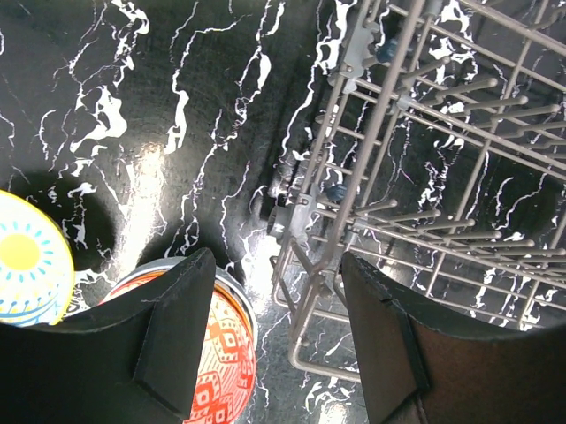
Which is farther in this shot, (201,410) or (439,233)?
(439,233)

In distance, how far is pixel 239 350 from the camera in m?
0.219

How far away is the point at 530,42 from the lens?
313mm

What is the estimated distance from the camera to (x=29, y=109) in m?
0.265

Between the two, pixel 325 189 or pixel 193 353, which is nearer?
pixel 193 353

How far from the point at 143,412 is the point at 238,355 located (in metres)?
0.150

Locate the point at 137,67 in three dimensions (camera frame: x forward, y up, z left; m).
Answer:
(0.270, 0.117, 0.116)

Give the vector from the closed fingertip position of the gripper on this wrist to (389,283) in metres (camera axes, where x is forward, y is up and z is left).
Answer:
(-0.042, -0.002, -0.035)

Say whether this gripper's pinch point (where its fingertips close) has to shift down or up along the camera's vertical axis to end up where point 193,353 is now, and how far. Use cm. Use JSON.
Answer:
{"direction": "down", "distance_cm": 2.7}

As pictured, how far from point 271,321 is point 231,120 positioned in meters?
0.193

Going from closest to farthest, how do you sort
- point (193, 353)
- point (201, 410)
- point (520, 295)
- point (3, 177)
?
point (193, 353)
point (201, 410)
point (3, 177)
point (520, 295)

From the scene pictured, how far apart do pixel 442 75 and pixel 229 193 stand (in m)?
0.220

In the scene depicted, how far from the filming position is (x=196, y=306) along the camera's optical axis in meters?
0.119

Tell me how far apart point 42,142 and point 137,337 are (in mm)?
271

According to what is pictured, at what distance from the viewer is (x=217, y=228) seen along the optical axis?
1.011 ft

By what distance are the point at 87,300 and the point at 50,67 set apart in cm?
19.4

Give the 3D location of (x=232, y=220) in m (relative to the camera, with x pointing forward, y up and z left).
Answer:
(0.308, -0.005, 0.047)

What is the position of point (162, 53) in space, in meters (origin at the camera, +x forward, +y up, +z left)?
(0.271, 0.128, 0.097)

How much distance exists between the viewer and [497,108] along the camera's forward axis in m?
0.321

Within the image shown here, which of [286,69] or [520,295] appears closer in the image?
[286,69]

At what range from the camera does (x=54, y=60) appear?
0.854ft

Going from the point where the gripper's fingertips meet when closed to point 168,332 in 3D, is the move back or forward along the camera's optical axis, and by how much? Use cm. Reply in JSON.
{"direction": "back", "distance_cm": 6.0}

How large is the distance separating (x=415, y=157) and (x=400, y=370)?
0.900 feet

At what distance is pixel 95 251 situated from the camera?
0.971ft

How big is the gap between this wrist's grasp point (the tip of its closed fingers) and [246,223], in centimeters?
16.6

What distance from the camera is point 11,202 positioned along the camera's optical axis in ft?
0.752

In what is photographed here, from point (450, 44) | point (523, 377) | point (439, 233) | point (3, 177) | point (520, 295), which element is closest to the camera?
point (523, 377)
